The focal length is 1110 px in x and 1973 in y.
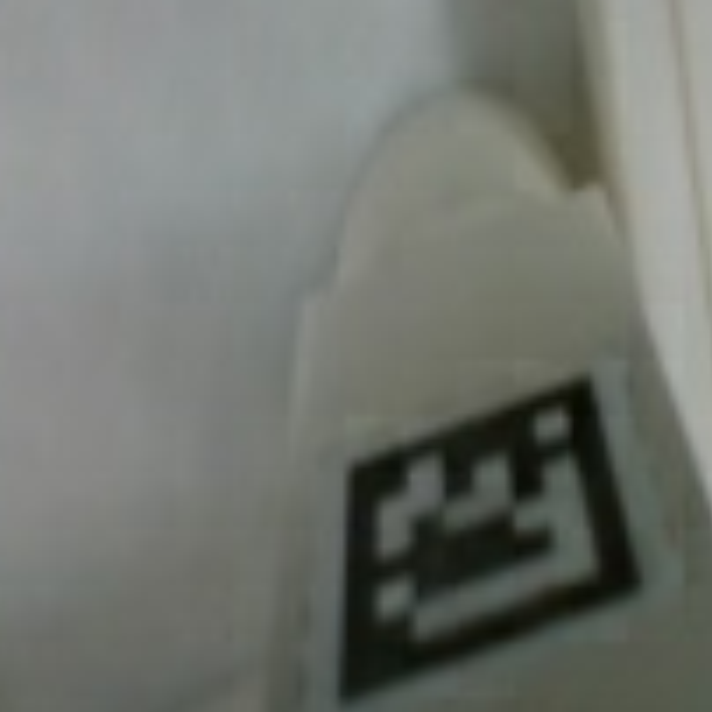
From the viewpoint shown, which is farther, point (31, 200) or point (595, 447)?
point (31, 200)

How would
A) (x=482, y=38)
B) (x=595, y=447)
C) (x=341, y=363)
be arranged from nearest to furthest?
(x=595, y=447), (x=341, y=363), (x=482, y=38)

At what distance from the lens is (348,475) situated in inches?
3.68

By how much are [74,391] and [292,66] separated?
37 mm

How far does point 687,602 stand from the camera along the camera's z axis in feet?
0.228

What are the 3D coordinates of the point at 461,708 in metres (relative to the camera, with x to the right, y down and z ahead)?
(0.007, 0.013, 0.075)

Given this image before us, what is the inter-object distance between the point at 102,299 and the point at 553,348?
6.9 centimetres

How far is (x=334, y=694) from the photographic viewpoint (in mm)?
79

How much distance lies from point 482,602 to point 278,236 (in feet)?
0.221

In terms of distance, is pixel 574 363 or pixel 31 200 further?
pixel 31 200

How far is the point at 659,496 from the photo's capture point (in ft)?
0.244

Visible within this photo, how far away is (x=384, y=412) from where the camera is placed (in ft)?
0.319

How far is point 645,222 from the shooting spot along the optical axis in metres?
0.114

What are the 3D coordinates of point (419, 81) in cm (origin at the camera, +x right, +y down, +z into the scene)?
(0.8, -1.9, 13.8)

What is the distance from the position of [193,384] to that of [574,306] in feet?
0.206

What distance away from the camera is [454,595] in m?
0.081

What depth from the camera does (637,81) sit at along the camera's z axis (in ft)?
0.363

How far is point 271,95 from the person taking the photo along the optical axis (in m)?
0.139

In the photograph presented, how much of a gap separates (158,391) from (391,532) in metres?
0.065

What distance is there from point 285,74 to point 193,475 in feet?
0.107

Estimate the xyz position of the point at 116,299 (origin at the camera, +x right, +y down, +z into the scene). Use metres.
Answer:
(-0.030, -0.004, 0.144)

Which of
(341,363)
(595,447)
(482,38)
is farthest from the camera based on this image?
(482,38)

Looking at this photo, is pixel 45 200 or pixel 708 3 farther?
pixel 45 200
